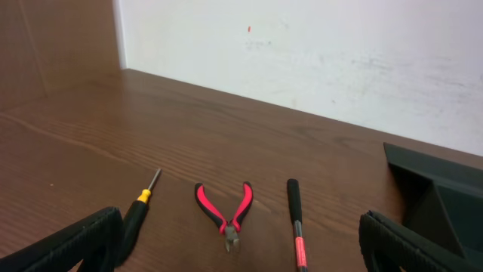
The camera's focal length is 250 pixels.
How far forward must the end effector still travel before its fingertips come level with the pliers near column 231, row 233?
13 centimeters
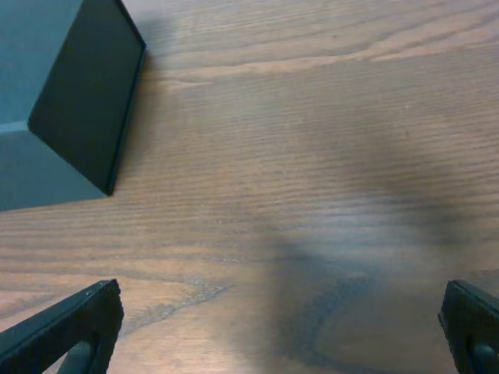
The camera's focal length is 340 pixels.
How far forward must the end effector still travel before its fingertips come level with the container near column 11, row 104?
12 centimeters
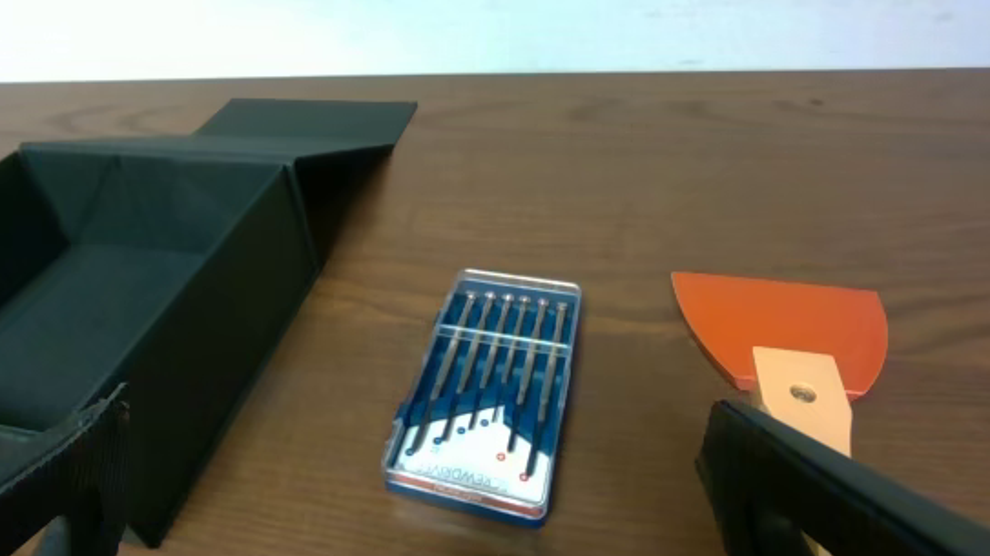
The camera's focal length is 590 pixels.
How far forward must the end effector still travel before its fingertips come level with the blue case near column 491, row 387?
16 centimeters
